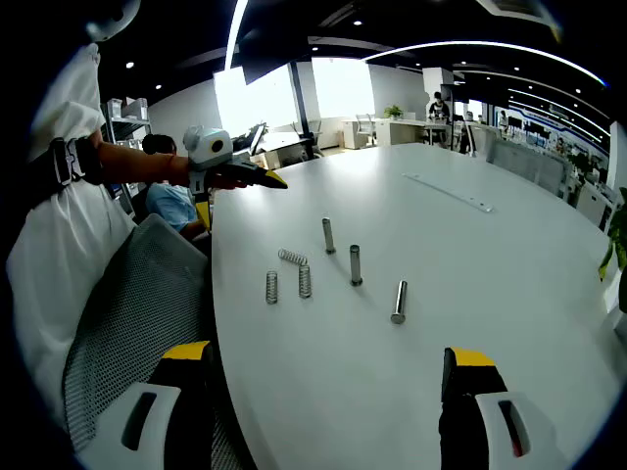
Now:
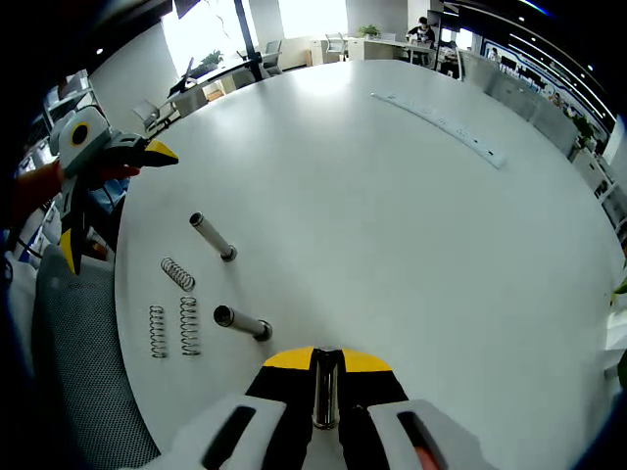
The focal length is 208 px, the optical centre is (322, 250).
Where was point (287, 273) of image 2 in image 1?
[367, 258]
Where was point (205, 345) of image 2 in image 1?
[314, 292]
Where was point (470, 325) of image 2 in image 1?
[471, 280]
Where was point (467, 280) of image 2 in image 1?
[465, 262]
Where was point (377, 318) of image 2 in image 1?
[418, 275]
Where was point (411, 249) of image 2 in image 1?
[431, 249]
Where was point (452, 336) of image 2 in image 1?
[460, 284]
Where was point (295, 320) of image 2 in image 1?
[374, 277]
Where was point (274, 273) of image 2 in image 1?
[360, 258]
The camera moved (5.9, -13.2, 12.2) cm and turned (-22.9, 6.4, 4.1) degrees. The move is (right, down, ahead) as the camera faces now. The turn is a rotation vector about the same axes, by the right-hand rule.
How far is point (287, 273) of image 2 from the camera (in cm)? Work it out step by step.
In image 1: (367, 258)
Lens distortion: small
Corrected for the turn = (367, 258) rotated by (22.9, -6.4, -4.1) degrees = (343, 169)
Parallax in y = 169 - 273 = -104 px
Pixels from centre = 169 - 250 = -81 px
Depth = (focal length · move down - pixels from centre · move ahead) / parallax = (208 · (-13.2) - (-81) · 12.2) / (-104) = (-2745.6 - (-988.2)) / (-104) = -1757.4 / (-104) = 16.9 cm
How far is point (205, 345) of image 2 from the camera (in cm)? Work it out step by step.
In image 1: (314, 292)
Lens distortion: too large to triangulate
Depth by eye ≈ 14.4 cm
